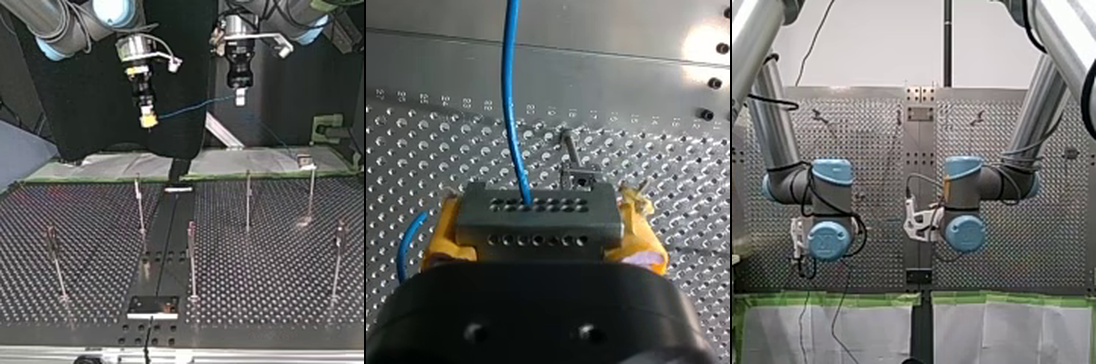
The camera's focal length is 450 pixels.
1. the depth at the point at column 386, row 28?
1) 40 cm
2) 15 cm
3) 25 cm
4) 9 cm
1) 40 cm
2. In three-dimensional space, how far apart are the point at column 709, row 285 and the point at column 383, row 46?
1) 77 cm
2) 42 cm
2) 42 cm
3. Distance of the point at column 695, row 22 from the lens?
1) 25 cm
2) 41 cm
2) 41 cm
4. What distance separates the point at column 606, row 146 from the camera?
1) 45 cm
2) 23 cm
1) 45 cm
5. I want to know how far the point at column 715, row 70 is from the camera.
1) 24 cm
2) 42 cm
2) 42 cm
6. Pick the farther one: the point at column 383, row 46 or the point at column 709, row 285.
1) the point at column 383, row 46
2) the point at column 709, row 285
2) the point at column 709, row 285
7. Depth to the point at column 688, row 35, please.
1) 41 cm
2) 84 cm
1) 41 cm
